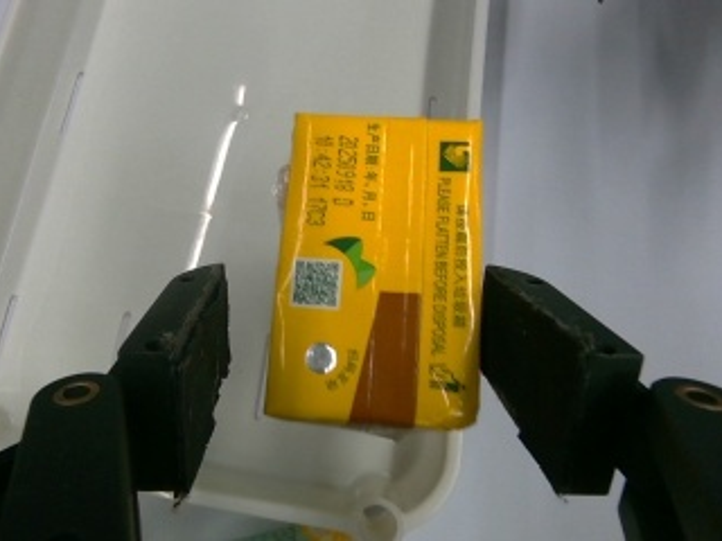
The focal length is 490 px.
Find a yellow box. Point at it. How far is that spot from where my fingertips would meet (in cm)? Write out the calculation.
Where the fingertips would meet: pixel (355, 298), depth: about 11.2 cm
Yellow box: pixel (375, 325), depth: about 9.3 cm
Forward = object depth - fingertip depth = 9.3 - 11.2 = -1.9 cm
Right of the fingertips: about 0.2 cm
Down from the fingertips: about 0.4 cm
Total distance = sqrt(forward^2 + right^2 + down^2) = sqrt((-1.9)^2 + 0.2^2 + 0.4^2) = 2.0 cm
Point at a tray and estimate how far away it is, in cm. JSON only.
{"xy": [127, 140], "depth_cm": 23.4}
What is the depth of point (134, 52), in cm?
24.6
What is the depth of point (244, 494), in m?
0.158
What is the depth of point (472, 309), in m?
0.086
